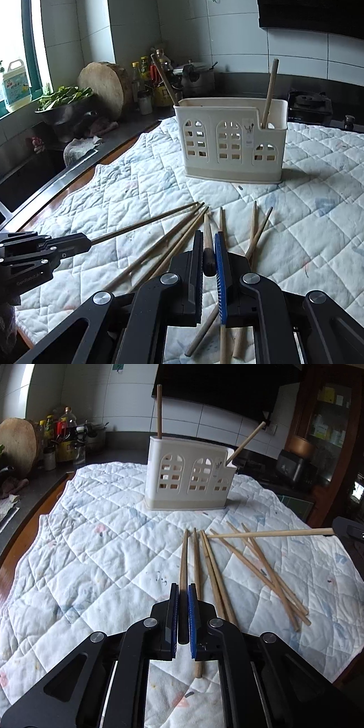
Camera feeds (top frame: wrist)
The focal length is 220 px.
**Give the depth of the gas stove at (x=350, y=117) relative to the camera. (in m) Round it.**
Around 0.60 metres.

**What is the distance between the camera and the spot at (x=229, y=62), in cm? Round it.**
Around 107 centimetres.

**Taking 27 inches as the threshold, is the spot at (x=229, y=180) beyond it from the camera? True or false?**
False.

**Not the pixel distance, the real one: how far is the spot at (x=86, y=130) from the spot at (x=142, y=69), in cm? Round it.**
Around 42 centimetres.

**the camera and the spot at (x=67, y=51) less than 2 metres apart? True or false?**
True.

